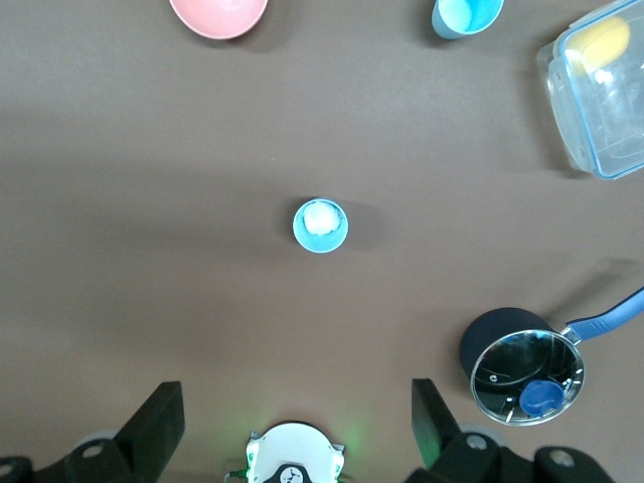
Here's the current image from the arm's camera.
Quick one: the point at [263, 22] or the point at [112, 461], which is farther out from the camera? point at [263, 22]
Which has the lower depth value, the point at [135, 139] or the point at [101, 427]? point at [135, 139]
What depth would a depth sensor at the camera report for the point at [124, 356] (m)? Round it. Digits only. 0.71
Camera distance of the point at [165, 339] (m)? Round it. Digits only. 0.69
